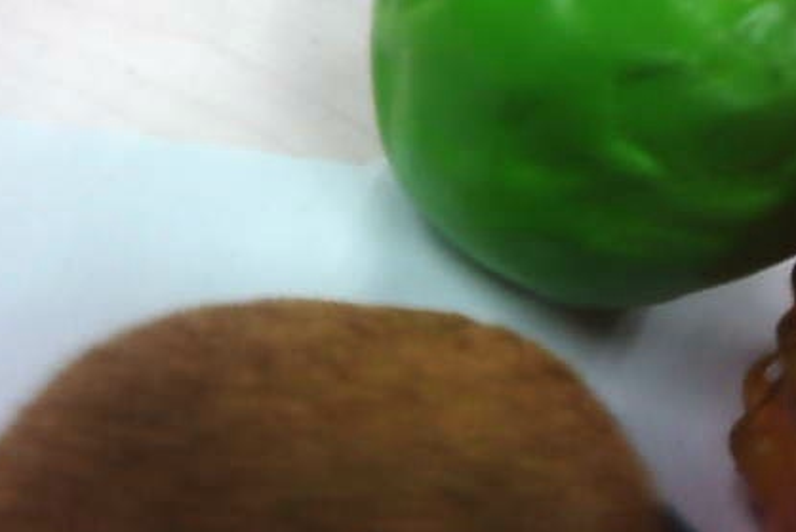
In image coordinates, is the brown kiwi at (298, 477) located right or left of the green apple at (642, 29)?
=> Left.
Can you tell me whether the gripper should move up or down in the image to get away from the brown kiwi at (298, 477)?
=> Down.
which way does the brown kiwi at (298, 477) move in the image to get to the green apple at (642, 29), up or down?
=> Up.
